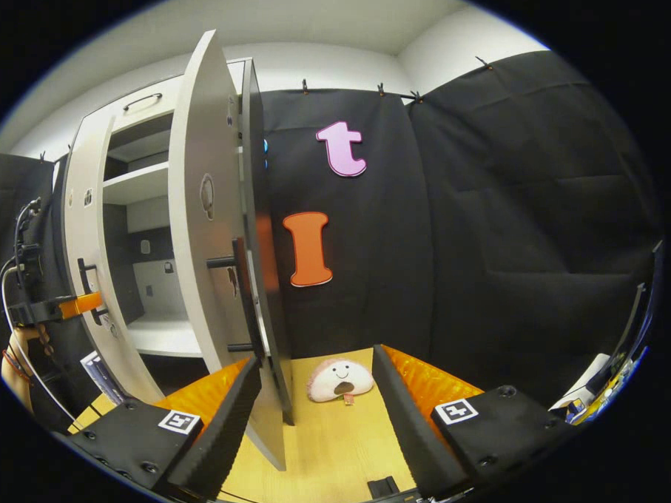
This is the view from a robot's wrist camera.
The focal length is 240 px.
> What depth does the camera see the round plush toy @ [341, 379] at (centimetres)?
19.4 cm or so.
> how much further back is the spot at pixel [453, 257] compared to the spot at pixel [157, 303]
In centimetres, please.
The spot at pixel [453, 257] sits 7.7 cm further back.
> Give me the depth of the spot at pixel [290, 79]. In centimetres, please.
It's roughly 26.5 cm from the lens.
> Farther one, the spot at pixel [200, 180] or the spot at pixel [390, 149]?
Probably the spot at pixel [390, 149].
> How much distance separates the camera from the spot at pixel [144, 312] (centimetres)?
About 20.0 cm.
